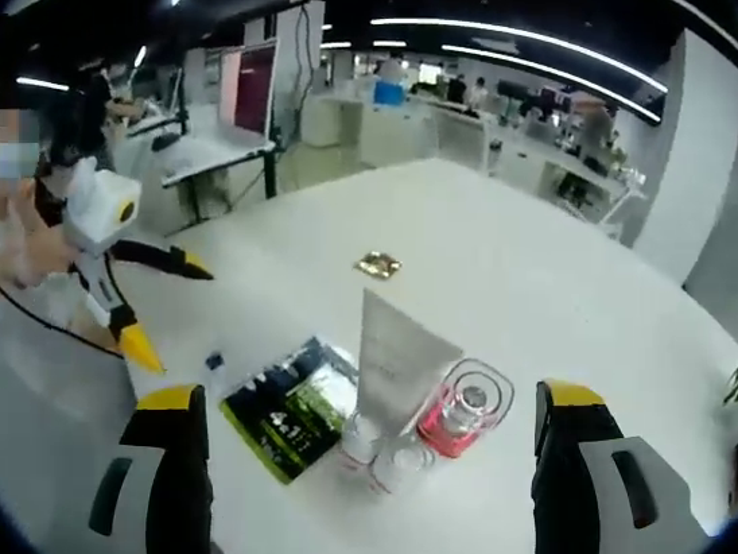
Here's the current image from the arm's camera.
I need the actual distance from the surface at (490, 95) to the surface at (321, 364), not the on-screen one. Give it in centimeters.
573.7 cm
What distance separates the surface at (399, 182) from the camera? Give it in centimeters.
80.3 cm
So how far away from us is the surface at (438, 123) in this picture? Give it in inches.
73.1 in
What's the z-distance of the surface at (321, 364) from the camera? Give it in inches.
12.7 in
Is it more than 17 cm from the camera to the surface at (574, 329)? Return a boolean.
true
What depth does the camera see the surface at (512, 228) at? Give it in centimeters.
65.9 cm
